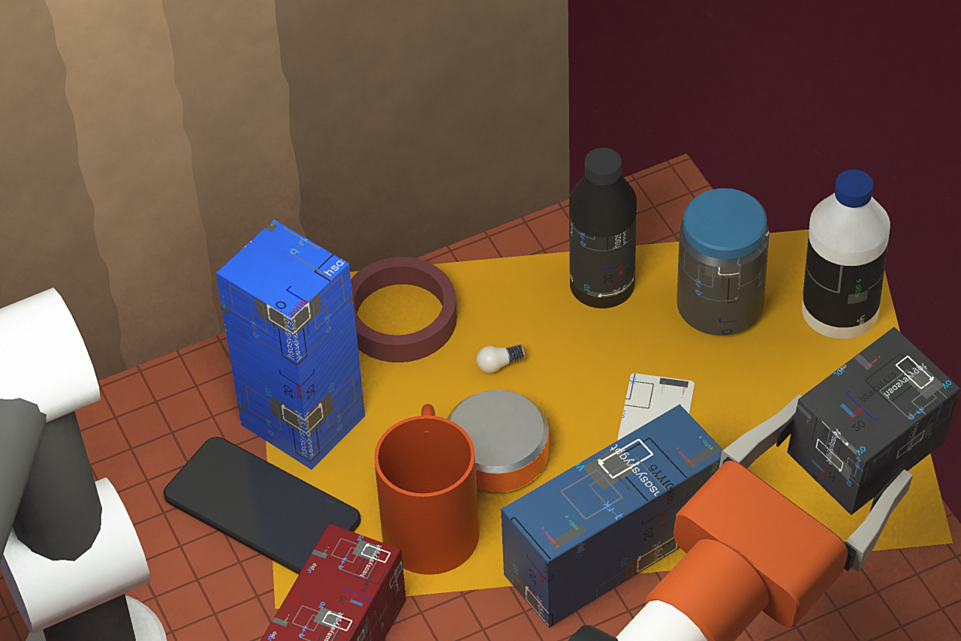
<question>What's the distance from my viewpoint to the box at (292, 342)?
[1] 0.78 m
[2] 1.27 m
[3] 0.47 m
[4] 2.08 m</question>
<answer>4</answer>
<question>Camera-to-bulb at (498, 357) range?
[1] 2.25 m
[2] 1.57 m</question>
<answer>1</answer>
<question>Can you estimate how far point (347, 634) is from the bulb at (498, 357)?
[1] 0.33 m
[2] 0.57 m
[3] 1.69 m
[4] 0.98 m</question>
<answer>1</answer>
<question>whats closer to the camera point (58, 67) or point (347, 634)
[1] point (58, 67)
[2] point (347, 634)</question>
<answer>2</answer>
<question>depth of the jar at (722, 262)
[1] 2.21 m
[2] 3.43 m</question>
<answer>1</answer>
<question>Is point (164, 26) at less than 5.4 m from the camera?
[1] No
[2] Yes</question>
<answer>2</answer>
